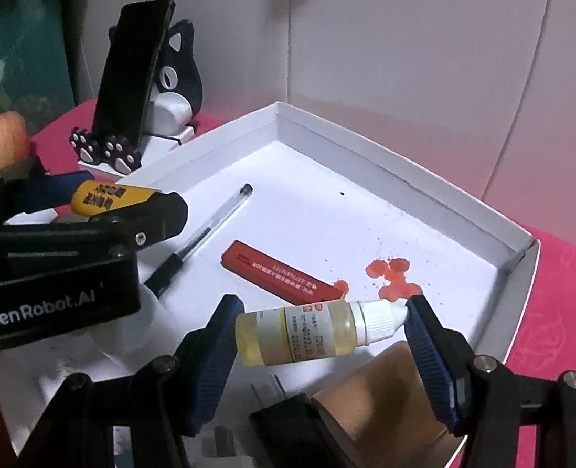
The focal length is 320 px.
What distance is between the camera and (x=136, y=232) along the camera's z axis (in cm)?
11.3

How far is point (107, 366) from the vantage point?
6.32 inches

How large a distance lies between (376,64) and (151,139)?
0.739 ft

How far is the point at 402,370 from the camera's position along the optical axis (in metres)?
0.116

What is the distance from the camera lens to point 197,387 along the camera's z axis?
0.234 ft

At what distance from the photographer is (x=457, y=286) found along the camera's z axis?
19.3 cm

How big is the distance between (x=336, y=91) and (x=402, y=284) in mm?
167

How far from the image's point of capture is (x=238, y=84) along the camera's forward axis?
0.295 metres

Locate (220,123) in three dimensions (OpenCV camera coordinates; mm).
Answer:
(-75, -118, 331)

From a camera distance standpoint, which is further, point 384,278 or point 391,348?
point 384,278

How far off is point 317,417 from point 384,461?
0.040 meters

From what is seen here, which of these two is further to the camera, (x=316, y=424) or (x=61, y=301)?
(x=316, y=424)

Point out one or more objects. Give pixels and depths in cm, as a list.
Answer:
- brown cylinder (390, 407): 10.7 cm
- lighter (109, 197): 15.3 cm
- red flat box (283, 273): 19.0 cm

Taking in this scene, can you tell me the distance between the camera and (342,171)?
267mm

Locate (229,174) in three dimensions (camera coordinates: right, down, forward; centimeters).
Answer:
(-5.1, -5.0, 27.3)

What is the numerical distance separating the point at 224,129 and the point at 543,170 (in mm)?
266

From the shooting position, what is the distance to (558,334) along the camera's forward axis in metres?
0.158

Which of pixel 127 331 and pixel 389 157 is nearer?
pixel 127 331
